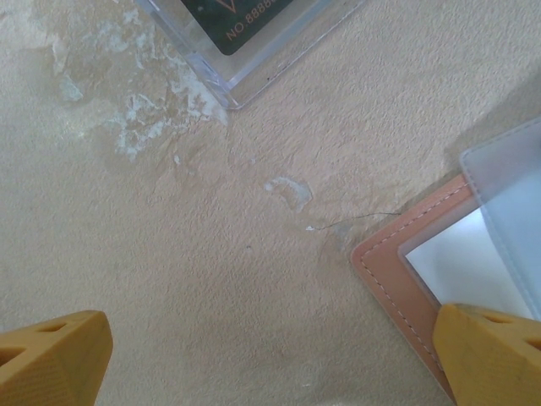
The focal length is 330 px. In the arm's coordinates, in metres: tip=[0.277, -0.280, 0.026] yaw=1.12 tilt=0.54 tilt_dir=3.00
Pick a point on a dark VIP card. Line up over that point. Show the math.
Dark VIP card: at (230, 21)
Spot straight below the gripper: (276, 310)
Gap right in the image ≈ -0.011 m
Gap up in the image ≈ 0.085 m
Image right, in the arm's axes = (cos(yaw), sin(yaw)) = (cos(1.12), sin(1.12)) = (0.436, 0.900)
Image up, in the arm's axes = (-sin(yaw), cos(yaw)) = (-0.900, 0.436)
Move = gap right * image right + gap up * image up = -0.011 * (0.436, 0.900) + 0.085 * (-0.900, 0.436) = (-0.081, 0.027) m
Goal = tip + move = (0.277, -0.280) + (-0.081, 0.027) = (0.196, -0.253) m
Distance to move = sqrt((-0.081)^2 + 0.027^2) = 0.085 m
Lined up already (within 0.02 m)? 0.085 >= 0.02, so no
